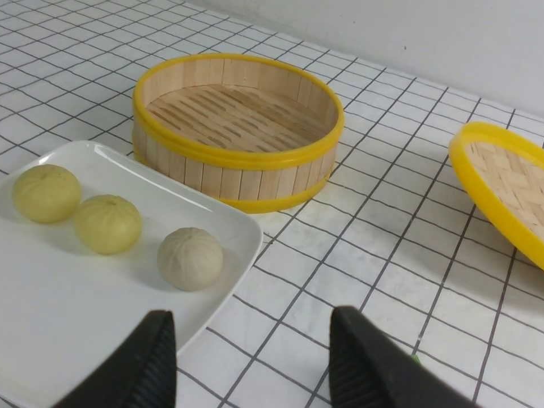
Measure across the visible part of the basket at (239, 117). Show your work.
Real size ~ 22.4 cm
Edges: (139, 80), (332, 167)
Size in the image = sqrt((332 - 139)**2 + (167 - 80)**2) = 212 px
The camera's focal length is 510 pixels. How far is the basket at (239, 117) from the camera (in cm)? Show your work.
Distance from the camera = focal length * real size / size in the image = 510 * 22.4 / 212 = 53.9 cm
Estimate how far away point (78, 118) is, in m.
0.61
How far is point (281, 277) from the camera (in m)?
0.43
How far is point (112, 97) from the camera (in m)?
0.66
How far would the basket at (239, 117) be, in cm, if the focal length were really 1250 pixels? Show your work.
Distance from the camera = focal length * real size / size in the image = 1250 * 22.4 / 212 = 132.1 cm
